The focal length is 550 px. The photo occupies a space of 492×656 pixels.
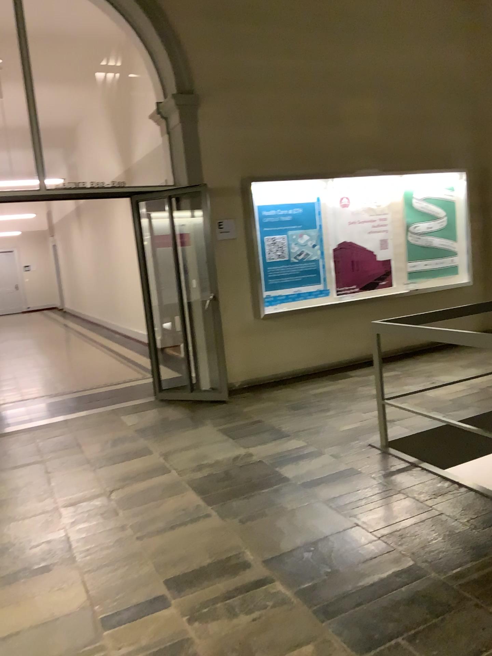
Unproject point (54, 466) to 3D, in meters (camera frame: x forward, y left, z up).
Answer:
(4.00, 1.40, -1.07)

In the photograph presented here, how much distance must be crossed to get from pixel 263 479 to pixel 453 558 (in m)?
1.32

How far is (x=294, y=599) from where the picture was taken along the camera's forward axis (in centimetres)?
227

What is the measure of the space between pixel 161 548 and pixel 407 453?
1794mm

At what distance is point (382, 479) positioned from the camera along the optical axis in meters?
3.32

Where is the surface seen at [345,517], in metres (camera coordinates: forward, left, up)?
(2.90, -0.54, -1.05)

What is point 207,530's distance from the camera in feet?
9.54

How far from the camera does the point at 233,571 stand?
99.0 inches

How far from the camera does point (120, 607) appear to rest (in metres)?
2.33

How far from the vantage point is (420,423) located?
14.1 ft

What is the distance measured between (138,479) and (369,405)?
86.4 inches

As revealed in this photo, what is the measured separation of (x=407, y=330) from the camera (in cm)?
364

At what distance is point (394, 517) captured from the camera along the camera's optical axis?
285 cm

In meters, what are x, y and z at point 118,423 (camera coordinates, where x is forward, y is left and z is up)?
(4.87, 1.13, -0.91)

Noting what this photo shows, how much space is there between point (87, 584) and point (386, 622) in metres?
1.34

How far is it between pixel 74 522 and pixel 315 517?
1367 millimetres

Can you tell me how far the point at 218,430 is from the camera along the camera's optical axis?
4500mm
